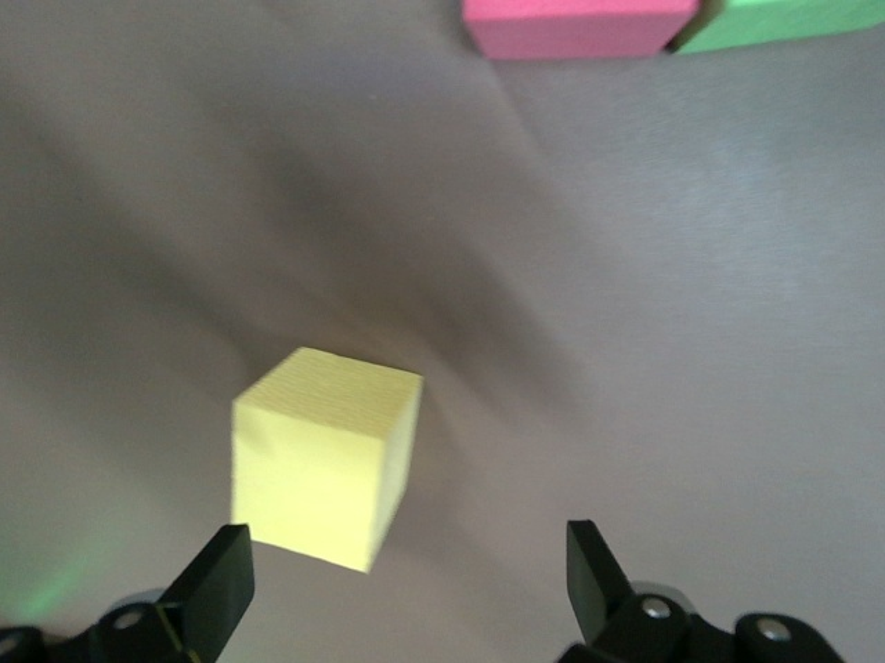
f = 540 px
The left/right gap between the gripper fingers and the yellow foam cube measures 3 centimeters to the left.
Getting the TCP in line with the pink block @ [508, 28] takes 3 centimeters to the right and 15 centimeters up.
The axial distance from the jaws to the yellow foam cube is 3 centimeters.
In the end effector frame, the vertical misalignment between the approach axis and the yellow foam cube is 2 centimeters up.
